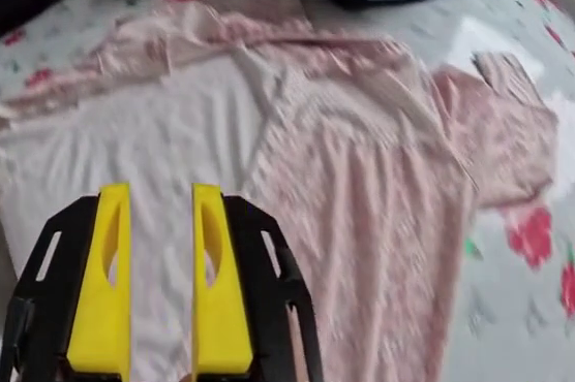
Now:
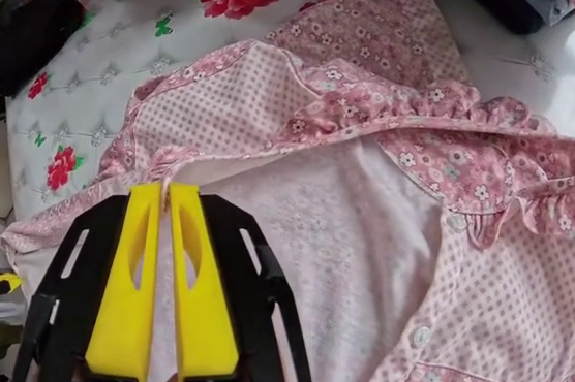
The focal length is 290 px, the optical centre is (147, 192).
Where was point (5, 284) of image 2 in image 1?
out of view
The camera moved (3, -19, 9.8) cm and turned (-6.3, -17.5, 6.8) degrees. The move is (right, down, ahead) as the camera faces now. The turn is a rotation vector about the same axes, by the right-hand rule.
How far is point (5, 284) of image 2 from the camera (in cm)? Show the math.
Match in image 1: out of view, so can't triangulate
Estimated depth ~ 40.8 cm
